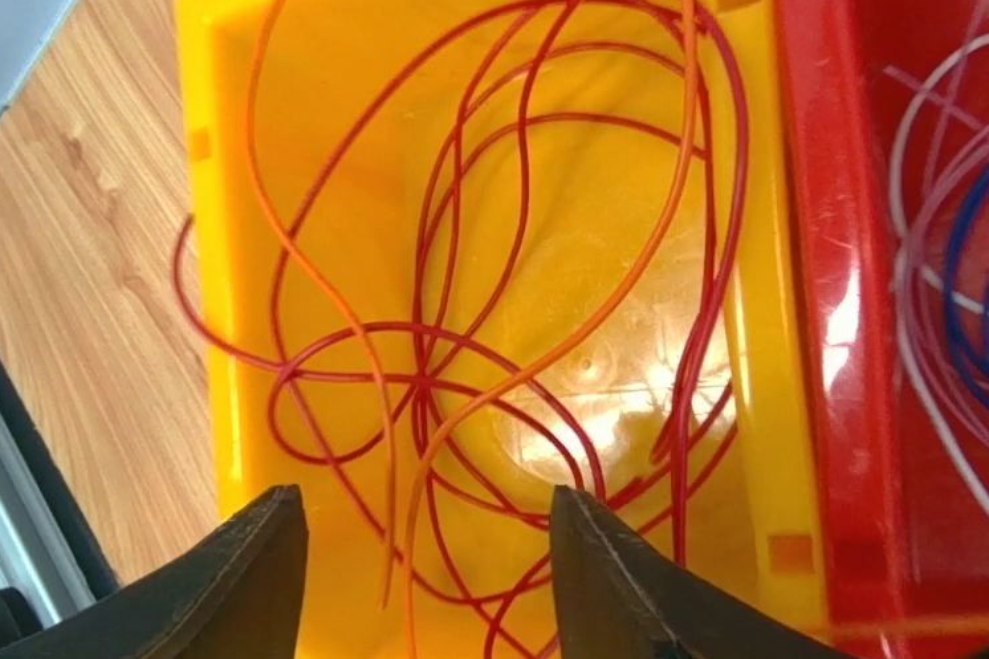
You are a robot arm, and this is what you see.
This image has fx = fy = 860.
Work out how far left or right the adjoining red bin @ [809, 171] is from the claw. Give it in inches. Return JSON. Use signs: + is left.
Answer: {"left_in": -2.3}
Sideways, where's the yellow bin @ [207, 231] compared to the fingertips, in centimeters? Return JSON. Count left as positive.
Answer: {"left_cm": 4.7}
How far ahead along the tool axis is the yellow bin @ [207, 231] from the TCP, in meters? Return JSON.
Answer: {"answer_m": 0.065}
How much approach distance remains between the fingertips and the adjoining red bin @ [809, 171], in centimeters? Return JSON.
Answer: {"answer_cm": 2.6}
